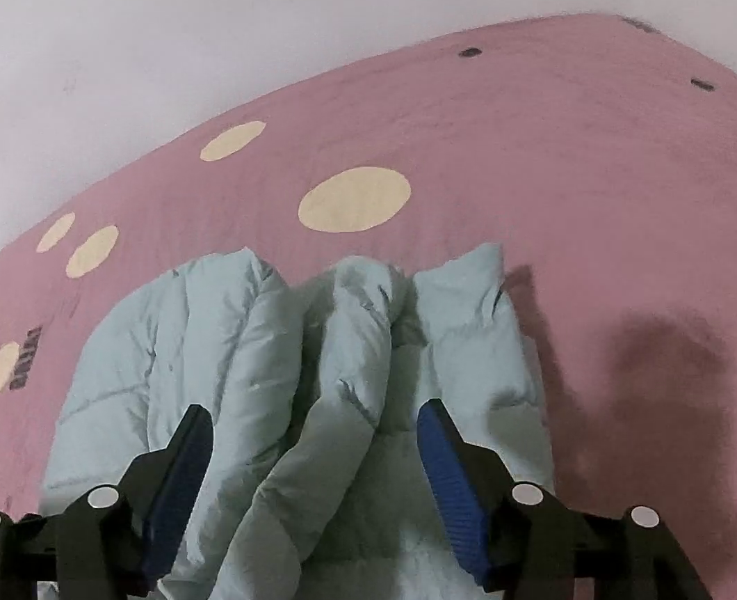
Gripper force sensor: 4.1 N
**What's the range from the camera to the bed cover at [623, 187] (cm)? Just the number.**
29.1

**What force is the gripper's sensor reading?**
4.1 N

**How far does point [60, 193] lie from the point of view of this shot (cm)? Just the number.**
59.4

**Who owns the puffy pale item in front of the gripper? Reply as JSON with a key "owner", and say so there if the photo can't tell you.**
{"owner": "can't tell from the photo"}

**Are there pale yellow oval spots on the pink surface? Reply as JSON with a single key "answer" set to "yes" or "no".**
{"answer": "yes"}

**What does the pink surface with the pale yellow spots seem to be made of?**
Fabric

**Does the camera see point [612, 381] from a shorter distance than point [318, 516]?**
No.

